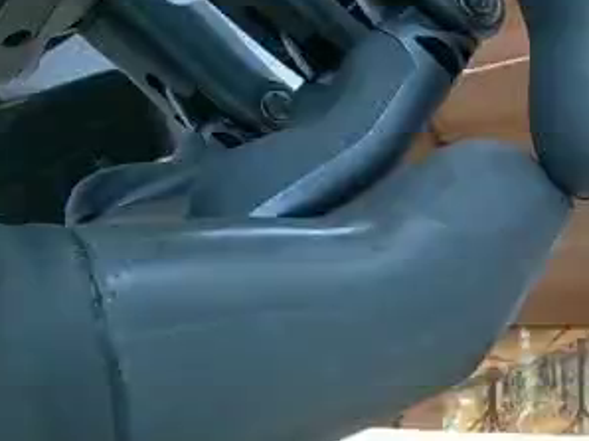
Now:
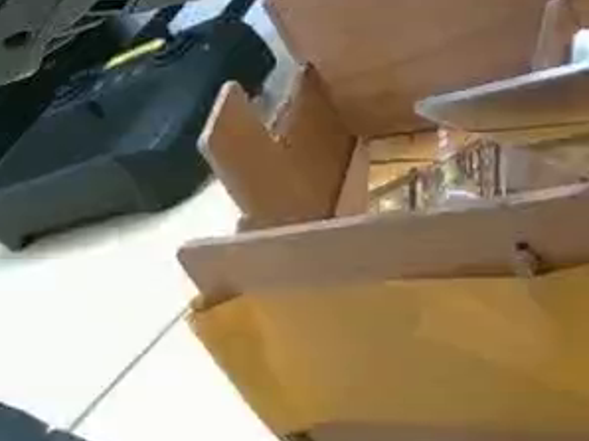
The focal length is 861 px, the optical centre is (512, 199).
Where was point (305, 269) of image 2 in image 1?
out of view
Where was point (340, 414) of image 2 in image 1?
out of view
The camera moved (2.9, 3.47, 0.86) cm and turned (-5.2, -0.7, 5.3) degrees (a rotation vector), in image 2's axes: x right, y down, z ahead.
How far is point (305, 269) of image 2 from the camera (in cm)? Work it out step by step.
Match in image 1: out of view, so can't triangulate
Estimated depth ≈ 19.0 cm
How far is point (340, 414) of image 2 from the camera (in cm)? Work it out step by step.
Match in image 1: out of view, so can't triangulate
Estimated depth ≈ 21.8 cm
